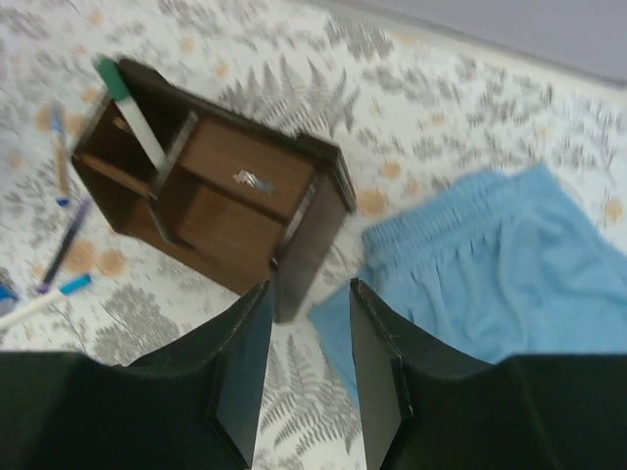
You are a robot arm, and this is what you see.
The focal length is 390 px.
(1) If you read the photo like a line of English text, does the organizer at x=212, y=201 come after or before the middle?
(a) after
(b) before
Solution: b
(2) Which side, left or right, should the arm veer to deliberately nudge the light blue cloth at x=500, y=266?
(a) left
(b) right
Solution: b
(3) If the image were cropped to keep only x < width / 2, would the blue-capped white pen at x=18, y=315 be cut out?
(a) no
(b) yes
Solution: a
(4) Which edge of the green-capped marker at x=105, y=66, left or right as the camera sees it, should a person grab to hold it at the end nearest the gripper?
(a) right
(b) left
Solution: a
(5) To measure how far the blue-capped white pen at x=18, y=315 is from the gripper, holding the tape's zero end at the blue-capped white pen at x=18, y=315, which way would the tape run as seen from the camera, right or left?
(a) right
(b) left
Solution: a
